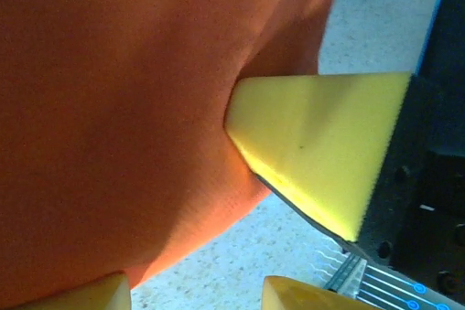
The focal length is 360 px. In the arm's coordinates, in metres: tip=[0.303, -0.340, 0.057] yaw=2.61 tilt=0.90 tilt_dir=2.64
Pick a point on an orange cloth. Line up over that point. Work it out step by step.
Orange cloth: at (69, 73)
Going straight down, the gripper lands at: (94, 232)
Offset right in the picture: about -0.010 m
Offset up in the picture: about 0.056 m
Picture right, in the arm's axes = (cos(yaw), sin(yaw)) = (cos(2.61), sin(2.61)) = (-0.862, 0.507)
Picture up, in the arm's axes = (-sin(yaw), cos(yaw)) = (-0.507, -0.862)
Move = offset right * picture right + offset up * picture up = -0.010 * (-0.862, 0.507) + 0.056 * (-0.507, -0.862) = (-0.020, -0.053) m
New position = tip + move = (0.303, -0.340) + (-0.020, -0.053) = (0.283, -0.393) m
Distance to move = sqrt((-0.020)^2 + (-0.053)^2) = 0.057 m
Already lined up (within 0.02 m)? 0.057 >= 0.02, so no
